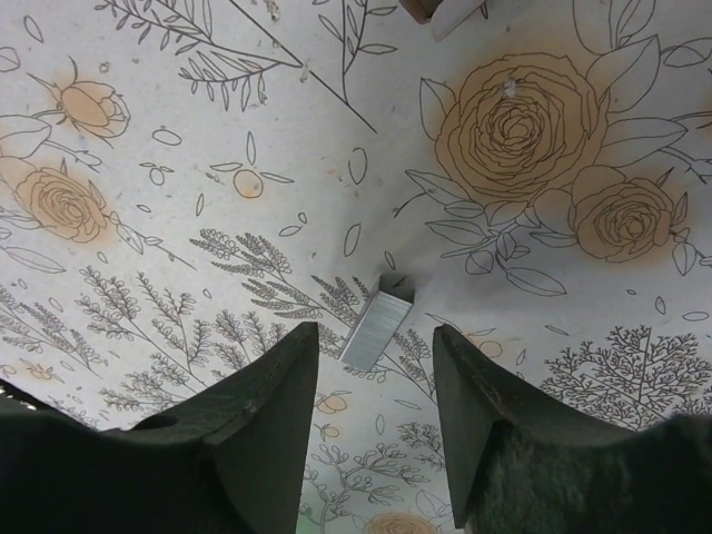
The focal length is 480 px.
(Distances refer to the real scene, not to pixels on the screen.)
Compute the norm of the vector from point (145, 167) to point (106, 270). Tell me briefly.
The distance separating point (145, 167) and point (106, 270) is roughly 48 millimeters.
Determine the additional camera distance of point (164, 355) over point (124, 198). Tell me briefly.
The extra depth of point (164, 355) over point (124, 198) is 42 millimeters.
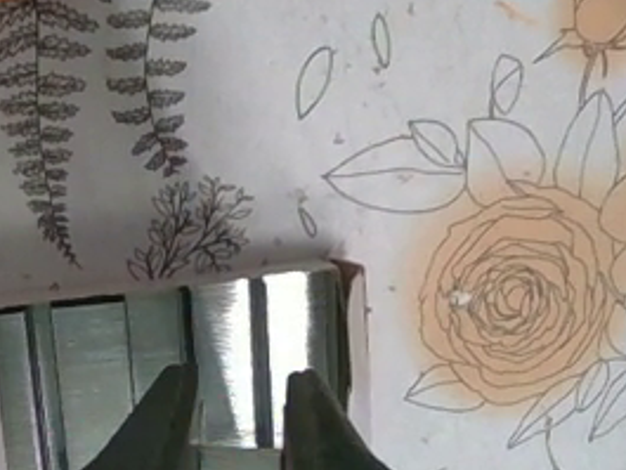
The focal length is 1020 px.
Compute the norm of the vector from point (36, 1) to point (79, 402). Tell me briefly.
The distance separating point (36, 1) and point (79, 402) is roughly 66 millimeters.
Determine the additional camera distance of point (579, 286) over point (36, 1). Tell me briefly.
The extra depth of point (579, 286) over point (36, 1) is 36 millimeters.
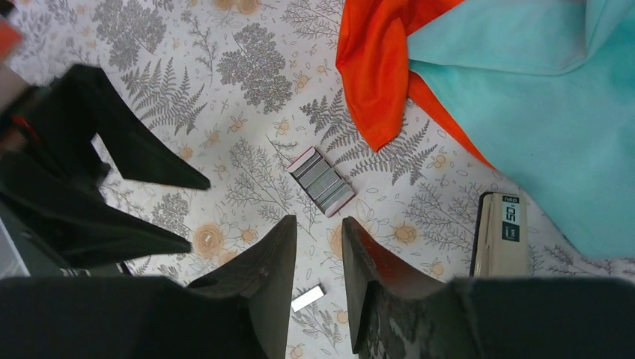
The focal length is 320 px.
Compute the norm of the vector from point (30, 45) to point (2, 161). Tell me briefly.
The distance separating point (30, 45) and point (2, 161) is roughly 536 millimeters.
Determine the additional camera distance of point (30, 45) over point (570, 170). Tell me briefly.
The extra depth of point (30, 45) over point (570, 170) is 264 millimeters.
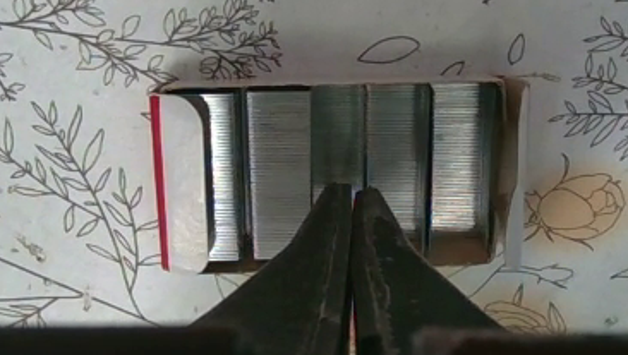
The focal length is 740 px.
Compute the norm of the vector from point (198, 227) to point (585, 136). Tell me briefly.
The distance separating point (198, 227) and point (585, 136) is roughly 83 millimeters.
